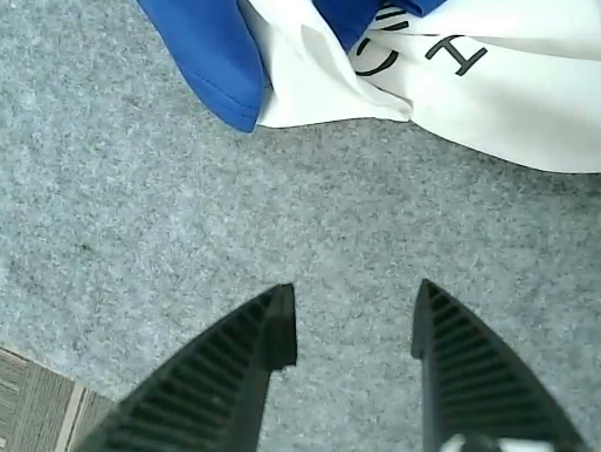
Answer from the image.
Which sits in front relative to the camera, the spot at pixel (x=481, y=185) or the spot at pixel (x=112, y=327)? the spot at pixel (x=481, y=185)
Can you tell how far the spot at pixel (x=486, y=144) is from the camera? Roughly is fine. 22 cm
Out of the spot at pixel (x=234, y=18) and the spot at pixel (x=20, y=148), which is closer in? the spot at pixel (x=234, y=18)
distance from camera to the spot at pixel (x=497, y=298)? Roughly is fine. 24 cm
